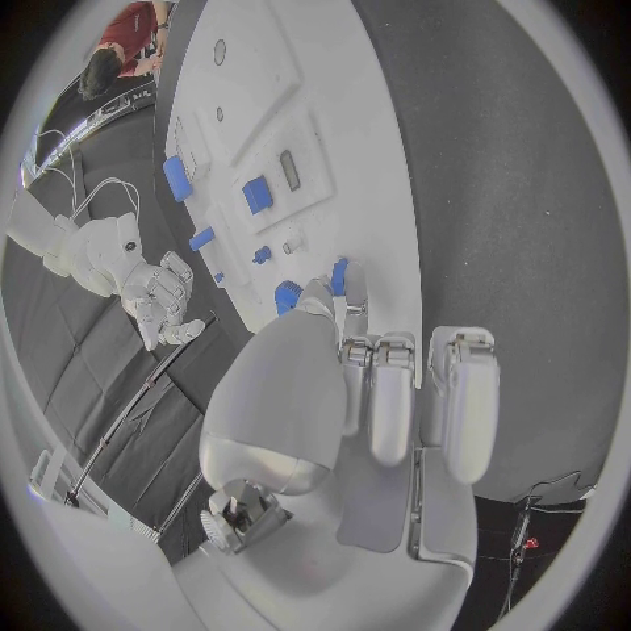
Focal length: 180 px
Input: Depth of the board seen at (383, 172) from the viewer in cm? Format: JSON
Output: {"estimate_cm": 9.0}
